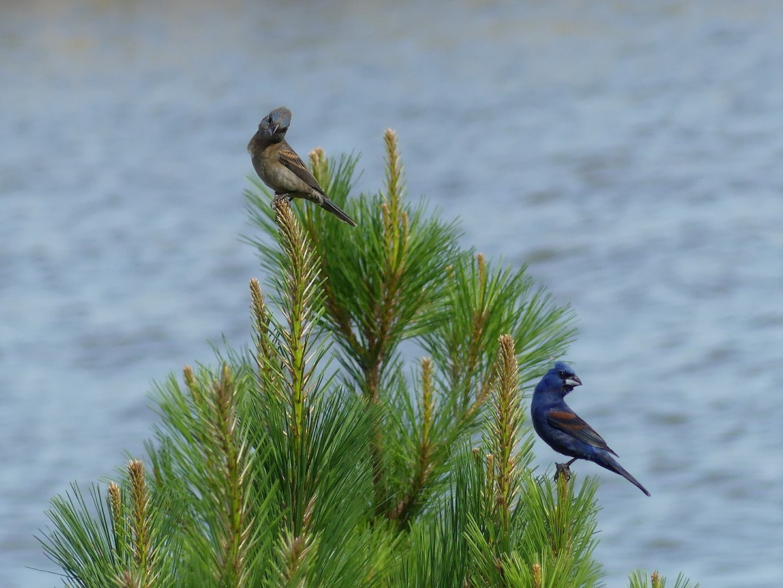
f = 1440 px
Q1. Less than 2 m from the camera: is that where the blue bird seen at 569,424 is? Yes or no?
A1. yes

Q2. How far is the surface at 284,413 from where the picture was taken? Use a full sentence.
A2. The camera sees the surface at 284,413 at a depth of 1.08 m.

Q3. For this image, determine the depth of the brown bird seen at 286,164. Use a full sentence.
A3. The distance between the lens and the brown bird seen at 286,164 is 1.50 m.

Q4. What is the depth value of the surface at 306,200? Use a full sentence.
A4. The surface at 306,200 has a depth from the camera of 1.54 m.

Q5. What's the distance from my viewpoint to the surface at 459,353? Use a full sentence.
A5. Along the camera's viewing axis, the surface at 459,353 is 1.55 m out.

